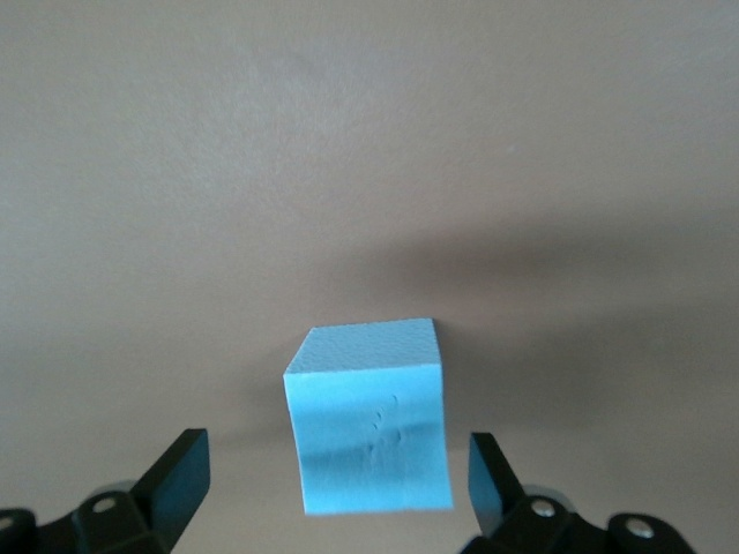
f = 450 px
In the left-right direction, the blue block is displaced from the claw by 0.3in to the right.
